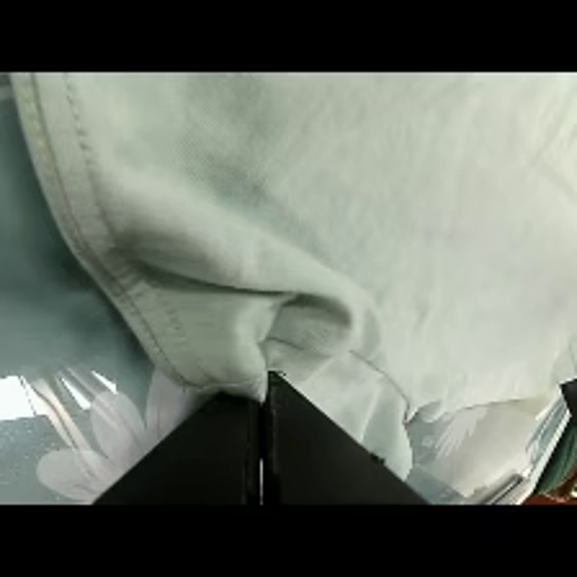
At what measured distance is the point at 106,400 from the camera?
6.27 inches

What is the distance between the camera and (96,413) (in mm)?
159

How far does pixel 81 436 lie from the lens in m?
0.16

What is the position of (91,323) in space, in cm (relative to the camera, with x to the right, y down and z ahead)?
(-4.2, 0.6, 14.5)

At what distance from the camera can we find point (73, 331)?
143mm

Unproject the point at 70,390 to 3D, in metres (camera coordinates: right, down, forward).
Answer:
(-0.048, 0.022, 0.150)

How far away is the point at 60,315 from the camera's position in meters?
0.14

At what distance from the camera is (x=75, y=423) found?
15.6 cm

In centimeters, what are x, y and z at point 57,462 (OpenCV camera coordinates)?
(-5.4, 4.2, 15.8)

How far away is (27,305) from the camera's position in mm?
132

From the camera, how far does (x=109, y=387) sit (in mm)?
158

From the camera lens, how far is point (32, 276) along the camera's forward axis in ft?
0.43
